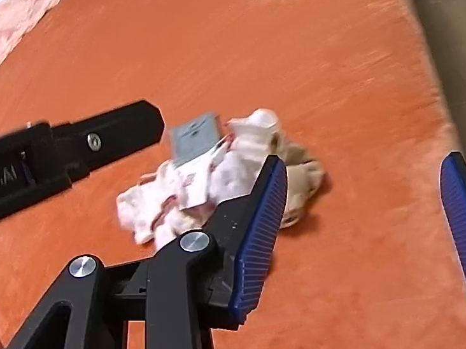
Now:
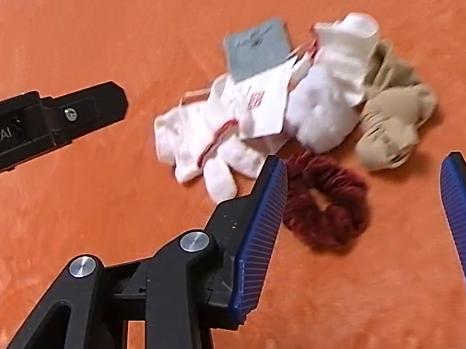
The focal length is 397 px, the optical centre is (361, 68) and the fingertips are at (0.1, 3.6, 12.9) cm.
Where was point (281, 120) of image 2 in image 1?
[205, 194]
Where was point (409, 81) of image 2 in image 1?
[302, 159]
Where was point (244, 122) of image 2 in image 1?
[181, 196]
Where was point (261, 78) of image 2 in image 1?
[193, 163]
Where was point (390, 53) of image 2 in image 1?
[283, 140]
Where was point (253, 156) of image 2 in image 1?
[190, 222]
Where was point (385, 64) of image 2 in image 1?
[279, 149]
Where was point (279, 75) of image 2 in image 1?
[206, 160]
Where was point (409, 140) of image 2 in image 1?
[294, 206]
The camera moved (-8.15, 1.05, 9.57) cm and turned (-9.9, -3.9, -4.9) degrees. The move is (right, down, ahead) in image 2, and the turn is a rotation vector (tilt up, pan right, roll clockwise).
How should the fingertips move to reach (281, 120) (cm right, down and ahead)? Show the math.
In image 1: (205, 194)
Lens distortion: too large to triangulate
Depth ≈ 30.2 cm
Right of the camera ≈ -6.2 cm
Down from the camera ≈ 4.1 cm
Offset = (right, down, depth) - fingertips = (-6.2, 4.1, 30.2) - (0.1, 3.6, 12.9) = (-6.3, 0.5, 17.3) cm
Between the fingers? no
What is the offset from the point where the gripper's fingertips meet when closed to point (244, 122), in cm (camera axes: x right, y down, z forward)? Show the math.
In image 1: (181, 196)
Lens distortion: too large to triangulate
Depth ≈ 31.9 cm
Right of the camera ≈ -9.7 cm
Down from the camera ≈ 4.5 cm
Offset = (right, down, depth) - fingertips = (-9.7, 4.5, 31.9) - (0.1, 3.6, 12.9) = (-9.8, 0.9, 19.0) cm
Between the fingers? no
